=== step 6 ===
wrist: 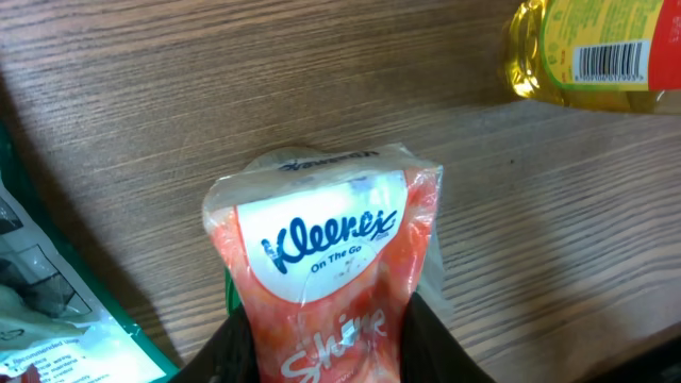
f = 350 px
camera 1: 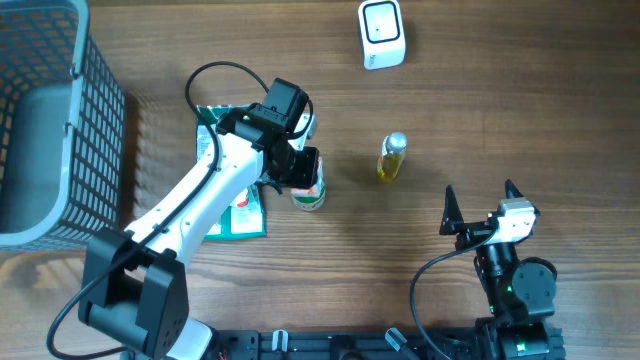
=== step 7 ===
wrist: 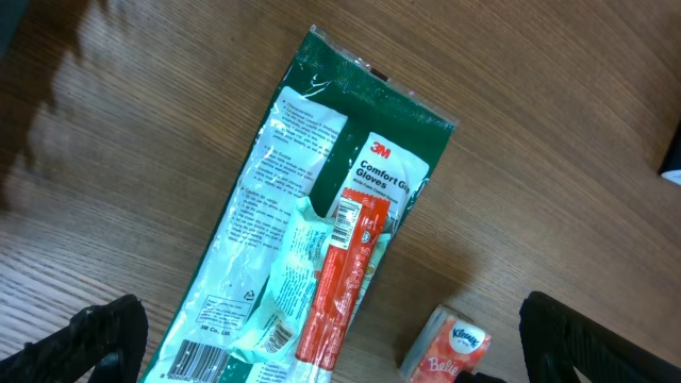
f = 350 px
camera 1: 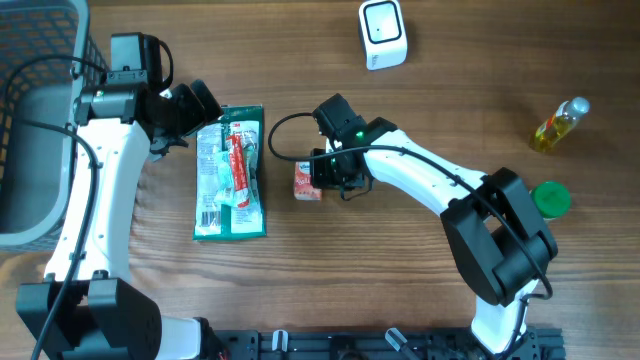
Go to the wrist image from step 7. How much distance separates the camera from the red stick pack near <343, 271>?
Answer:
About 0.230 metres
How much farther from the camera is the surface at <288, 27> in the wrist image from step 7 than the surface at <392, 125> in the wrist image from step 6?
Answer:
0.061 metres
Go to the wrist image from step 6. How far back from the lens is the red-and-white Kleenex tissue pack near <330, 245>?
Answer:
About 0.072 metres
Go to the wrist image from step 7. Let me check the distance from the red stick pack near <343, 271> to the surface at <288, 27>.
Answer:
About 0.179 metres
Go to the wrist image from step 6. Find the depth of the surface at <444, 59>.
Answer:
About 0.187 metres
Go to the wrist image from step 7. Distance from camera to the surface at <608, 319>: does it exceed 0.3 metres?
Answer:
Yes
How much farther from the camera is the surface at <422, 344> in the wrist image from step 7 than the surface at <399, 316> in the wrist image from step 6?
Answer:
0.222 metres
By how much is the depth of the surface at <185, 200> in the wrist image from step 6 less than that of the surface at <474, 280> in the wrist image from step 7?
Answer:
0.148 metres
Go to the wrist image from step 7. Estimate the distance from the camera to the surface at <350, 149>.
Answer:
About 0.256 metres
